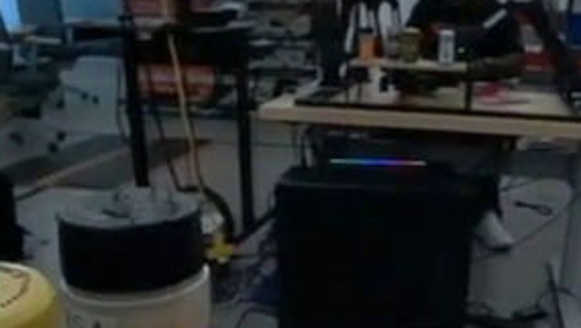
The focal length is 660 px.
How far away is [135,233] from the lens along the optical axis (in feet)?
0.65

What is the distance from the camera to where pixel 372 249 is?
205.2cm

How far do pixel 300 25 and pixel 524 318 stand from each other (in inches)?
103.06

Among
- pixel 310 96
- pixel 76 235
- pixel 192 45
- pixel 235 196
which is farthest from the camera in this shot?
pixel 235 196

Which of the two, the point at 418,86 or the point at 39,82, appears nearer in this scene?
the point at 418,86

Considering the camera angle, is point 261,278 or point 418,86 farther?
point 261,278

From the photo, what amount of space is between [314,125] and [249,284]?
0.79 metres

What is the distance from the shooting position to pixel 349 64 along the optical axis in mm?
2590

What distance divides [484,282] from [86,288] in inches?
104.80

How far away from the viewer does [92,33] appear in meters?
2.84

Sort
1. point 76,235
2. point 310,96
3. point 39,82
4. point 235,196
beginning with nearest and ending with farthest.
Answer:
point 76,235 → point 310,96 → point 235,196 → point 39,82

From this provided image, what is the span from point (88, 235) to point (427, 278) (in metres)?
1.94

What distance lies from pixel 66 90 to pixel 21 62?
0.49m

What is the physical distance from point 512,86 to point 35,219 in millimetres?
2456

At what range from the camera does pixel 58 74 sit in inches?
208.59

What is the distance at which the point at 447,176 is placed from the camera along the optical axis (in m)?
2.15

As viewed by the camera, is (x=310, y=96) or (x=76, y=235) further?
(x=310, y=96)

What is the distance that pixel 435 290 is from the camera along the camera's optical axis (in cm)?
204.7

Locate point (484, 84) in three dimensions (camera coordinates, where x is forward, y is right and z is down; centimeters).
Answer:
(259.7, 76.9, -31.3)

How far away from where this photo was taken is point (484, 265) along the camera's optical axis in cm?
285.2

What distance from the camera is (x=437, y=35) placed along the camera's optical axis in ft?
7.70

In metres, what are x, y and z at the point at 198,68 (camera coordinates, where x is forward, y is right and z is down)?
(2.863, -0.368, -0.386)

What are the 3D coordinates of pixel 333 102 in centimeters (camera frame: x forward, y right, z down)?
(228.3, 15.1, -20.2)
